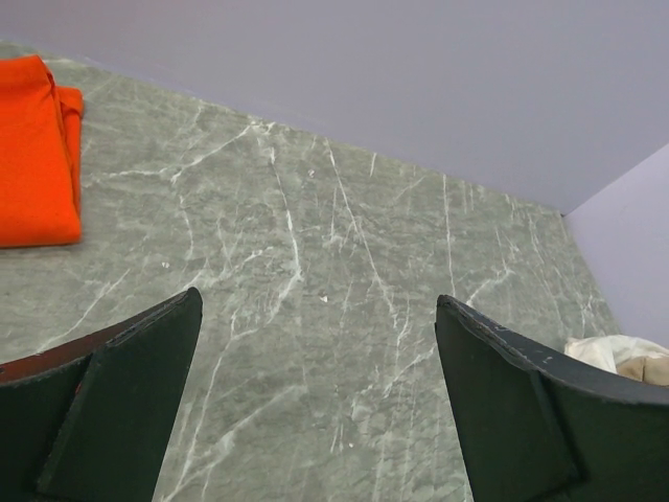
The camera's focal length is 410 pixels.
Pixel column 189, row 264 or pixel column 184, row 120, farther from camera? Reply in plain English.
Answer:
Between pixel column 189, row 264 and pixel column 184, row 120, the more distant from the lens is pixel column 184, row 120.
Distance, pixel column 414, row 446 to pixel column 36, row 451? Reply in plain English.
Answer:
In the real scene, pixel column 414, row 446 and pixel column 36, row 451 are separated by 0.418 meters, point to point.
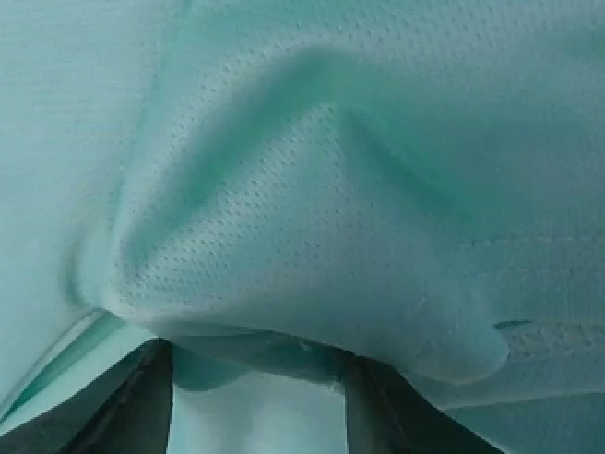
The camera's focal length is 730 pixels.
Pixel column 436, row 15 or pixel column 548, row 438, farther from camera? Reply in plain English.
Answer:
Between pixel column 436, row 15 and pixel column 548, row 438, the more distant from the lens is pixel column 548, row 438.
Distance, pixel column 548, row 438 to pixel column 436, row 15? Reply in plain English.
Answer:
In the real scene, pixel column 548, row 438 and pixel column 436, row 15 are separated by 0.087 meters, point to point.
